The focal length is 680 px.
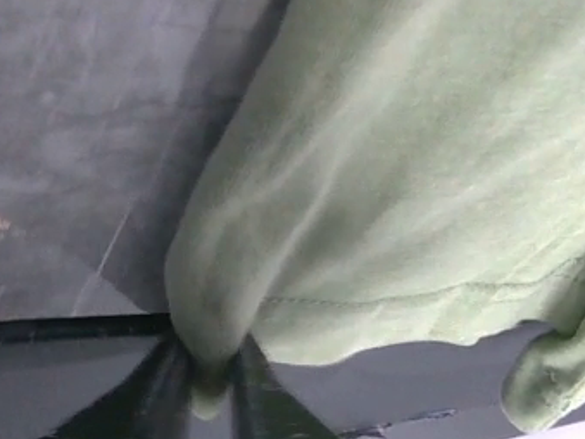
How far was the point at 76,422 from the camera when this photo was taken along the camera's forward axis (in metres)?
0.089

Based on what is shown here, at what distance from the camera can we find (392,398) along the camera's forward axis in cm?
22.8

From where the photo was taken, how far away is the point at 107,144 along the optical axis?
3.96 inches

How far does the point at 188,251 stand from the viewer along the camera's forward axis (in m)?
0.116

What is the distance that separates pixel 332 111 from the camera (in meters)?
0.101

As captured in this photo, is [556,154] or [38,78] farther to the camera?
[556,154]

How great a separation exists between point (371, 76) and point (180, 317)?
0.189 feet

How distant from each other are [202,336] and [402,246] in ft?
0.147

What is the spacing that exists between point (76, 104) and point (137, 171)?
0.058ft

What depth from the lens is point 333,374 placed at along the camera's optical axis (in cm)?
19.4

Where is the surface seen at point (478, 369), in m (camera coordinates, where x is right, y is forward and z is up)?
(0.064, 0.236, -0.052)

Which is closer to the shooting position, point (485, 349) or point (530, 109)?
point (530, 109)

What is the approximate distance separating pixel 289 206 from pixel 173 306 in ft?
0.101

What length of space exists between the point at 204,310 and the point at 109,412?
3.5 centimetres

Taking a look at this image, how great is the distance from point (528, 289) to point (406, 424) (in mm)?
98

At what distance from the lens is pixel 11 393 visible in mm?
139

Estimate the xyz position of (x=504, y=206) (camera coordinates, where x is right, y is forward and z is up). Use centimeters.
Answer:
(4.4, 14.4, 0.2)

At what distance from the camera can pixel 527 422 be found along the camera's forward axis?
0.676 feet

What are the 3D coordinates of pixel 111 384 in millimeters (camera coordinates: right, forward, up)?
(-42, 153, -39)

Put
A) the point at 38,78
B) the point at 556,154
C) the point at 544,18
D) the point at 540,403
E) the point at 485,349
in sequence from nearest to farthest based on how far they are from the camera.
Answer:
the point at 38,78 → the point at 544,18 → the point at 556,154 → the point at 540,403 → the point at 485,349

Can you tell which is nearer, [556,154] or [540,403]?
[556,154]

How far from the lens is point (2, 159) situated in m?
0.094

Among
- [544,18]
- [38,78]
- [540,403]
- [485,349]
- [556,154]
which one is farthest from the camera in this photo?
[485,349]
